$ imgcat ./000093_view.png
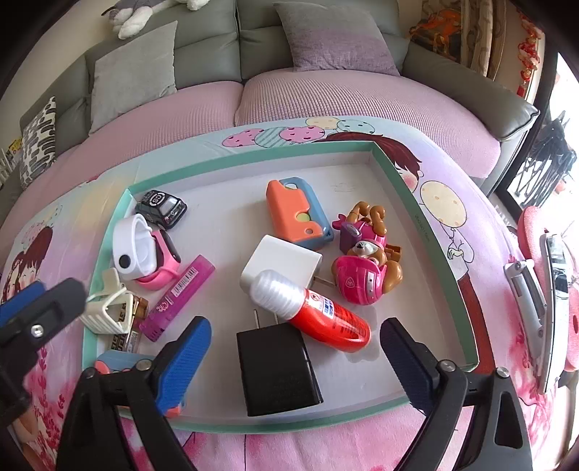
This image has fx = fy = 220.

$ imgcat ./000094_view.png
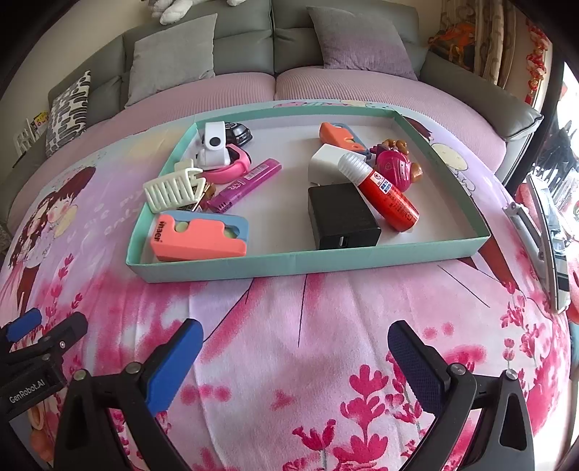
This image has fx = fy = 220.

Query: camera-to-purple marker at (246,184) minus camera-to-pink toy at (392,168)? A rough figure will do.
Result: 25 mm
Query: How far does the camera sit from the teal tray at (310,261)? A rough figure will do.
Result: 138 mm
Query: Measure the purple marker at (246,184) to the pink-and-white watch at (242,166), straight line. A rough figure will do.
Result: 27 mm
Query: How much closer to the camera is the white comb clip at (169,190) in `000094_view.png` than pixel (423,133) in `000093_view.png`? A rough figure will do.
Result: 148 mm
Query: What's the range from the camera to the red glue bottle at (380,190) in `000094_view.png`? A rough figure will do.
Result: 152 mm
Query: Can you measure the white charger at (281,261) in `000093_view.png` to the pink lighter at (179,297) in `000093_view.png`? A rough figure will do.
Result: 82 mm
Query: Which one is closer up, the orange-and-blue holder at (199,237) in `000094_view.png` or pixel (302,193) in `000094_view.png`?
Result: The orange-and-blue holder at (199,237) in `000094_view.png`
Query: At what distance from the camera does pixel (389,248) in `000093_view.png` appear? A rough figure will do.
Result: 161 mm
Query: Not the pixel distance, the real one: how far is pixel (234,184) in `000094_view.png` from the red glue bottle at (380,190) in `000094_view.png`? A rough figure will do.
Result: 126 mm
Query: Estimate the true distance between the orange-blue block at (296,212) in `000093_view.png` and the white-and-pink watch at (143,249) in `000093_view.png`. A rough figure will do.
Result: 133 mm
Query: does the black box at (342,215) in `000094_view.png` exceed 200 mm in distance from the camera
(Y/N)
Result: N
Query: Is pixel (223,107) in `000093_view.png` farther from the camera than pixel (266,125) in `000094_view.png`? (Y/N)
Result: Y
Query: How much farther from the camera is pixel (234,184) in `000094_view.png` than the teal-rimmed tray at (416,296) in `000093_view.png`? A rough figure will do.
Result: 40 mm
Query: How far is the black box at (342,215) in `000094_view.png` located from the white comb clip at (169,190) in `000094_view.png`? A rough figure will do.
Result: 139 mm
